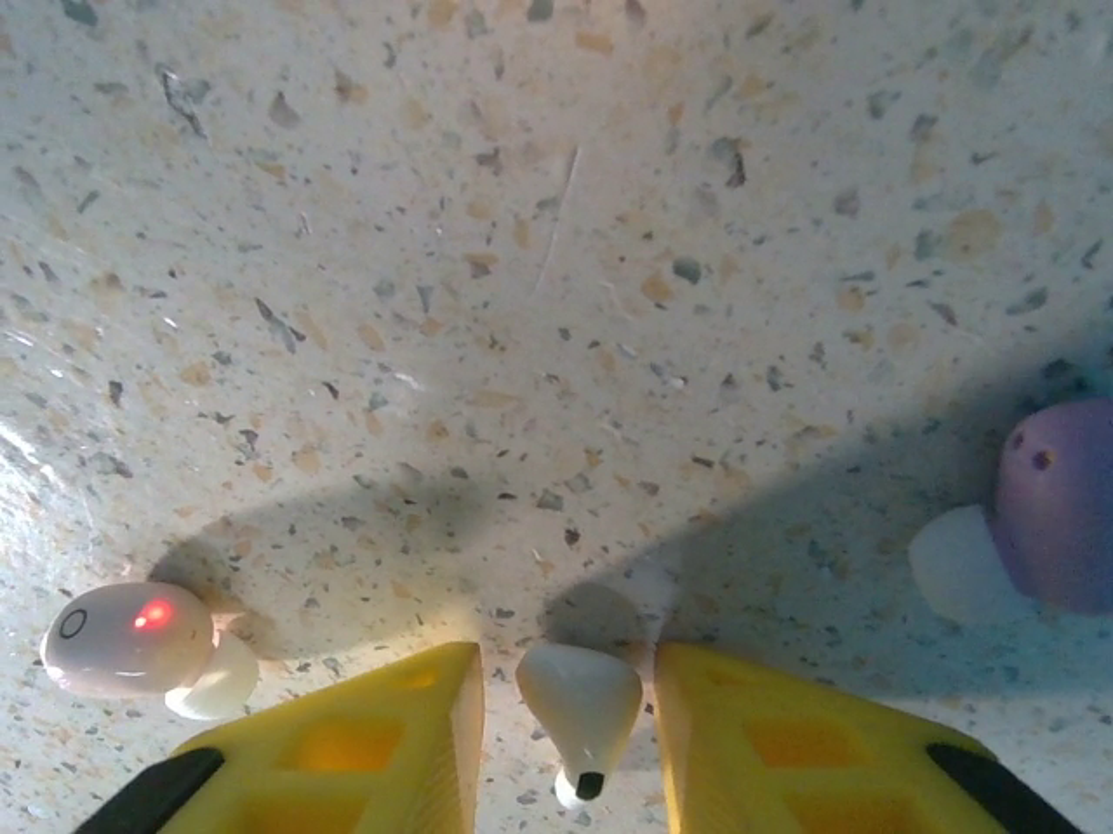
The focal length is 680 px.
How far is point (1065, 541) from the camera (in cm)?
6.1
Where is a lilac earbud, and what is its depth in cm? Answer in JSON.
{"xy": [1058, 506], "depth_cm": 6.1}
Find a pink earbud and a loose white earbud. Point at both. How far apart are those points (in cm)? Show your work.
Pink earbud: pixel (126, 640), depth ≈ 8.8 cm
Loose white earbud: pixel (579, 699), depth ≈ 8.6 cm
Difference across the image ≈ 6.0 cm
Depth difference = 8.8 − 8.6 = 0.2 cm
Straight-line distance = √(difference across the image² + depth difference²) = √(6.0² + 0.2²) = 6.0 cm
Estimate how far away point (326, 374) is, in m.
0.079
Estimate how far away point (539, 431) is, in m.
0.078
